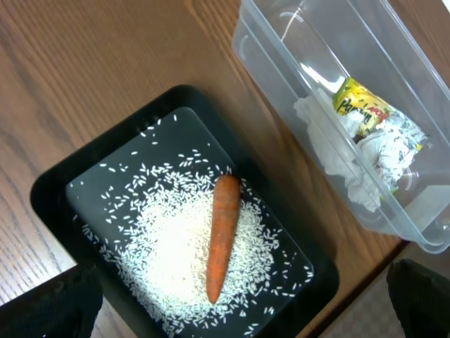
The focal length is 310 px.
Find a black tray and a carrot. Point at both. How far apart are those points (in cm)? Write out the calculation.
Black tray: pixel (56, 202), depth ≈ 29.3 cm
Carrot: pixel (227, 189), depth ≈ 31.2 cm
Offset across the image ≈ 16.5 cm
Depth offset = 31.2 − 29.3 = 1.9 cm
Straight-line distance = √(offset across the image² + depth offset²) = √(16.5² + 1.9²) = 16.6 cm
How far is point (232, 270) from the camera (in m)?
0.329
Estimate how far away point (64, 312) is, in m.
0.078
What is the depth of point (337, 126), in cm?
27.5
